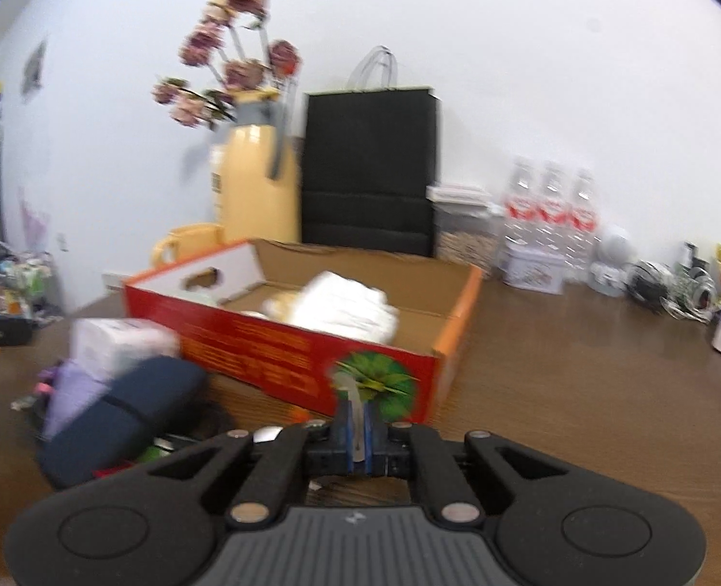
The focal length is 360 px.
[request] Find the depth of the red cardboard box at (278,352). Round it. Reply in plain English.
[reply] It's roughly 0.25 m from the lens.
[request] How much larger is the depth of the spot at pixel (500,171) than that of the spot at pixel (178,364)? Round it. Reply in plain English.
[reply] My estimate is 0.41 m.
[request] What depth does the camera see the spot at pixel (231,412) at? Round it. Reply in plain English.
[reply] About 0.25 m.
